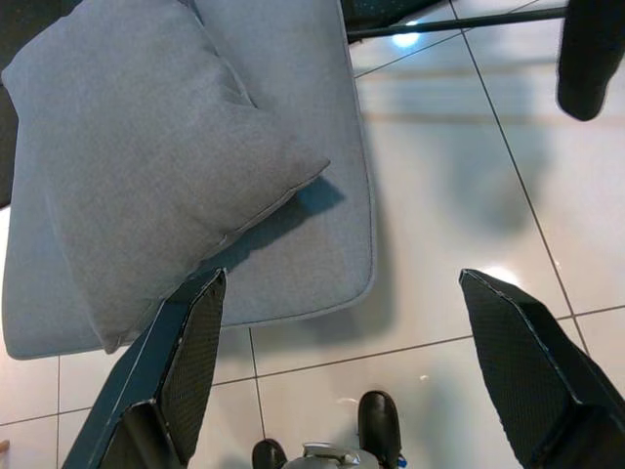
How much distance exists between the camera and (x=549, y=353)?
75 mm

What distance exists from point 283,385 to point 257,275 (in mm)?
454

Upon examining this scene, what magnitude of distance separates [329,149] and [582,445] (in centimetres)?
35.6

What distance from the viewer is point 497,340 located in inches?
3.67

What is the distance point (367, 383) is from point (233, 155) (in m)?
0.538

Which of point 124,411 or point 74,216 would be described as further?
point 74,216

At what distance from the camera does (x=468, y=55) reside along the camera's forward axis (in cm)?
76.7

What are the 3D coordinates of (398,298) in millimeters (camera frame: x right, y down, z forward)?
(154, 119, 710)

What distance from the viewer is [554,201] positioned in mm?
652

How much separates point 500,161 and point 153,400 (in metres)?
0.747

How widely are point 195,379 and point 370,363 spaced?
2.203ft

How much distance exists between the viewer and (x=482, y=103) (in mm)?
737

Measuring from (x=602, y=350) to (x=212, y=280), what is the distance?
69.0 centimetres

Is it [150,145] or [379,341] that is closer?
[150,145]

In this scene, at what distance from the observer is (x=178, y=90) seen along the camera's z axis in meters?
0.344

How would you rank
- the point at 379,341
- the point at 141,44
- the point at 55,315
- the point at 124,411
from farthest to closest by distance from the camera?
the point at 379,341 > the point at 55,315 > the point at 141,44 > the point at 124,411

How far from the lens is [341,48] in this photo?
0.464 metres

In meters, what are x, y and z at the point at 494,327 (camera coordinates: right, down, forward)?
(0.044, 0.023, 0.095)

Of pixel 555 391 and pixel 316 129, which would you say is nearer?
pixel 555 391

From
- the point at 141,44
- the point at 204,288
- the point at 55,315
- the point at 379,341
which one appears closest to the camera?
the point at 204,288

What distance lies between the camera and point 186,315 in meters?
0.082

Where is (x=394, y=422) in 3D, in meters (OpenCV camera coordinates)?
(0.136, 0.320, 0.661)

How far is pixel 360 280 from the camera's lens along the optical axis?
1.212 ft
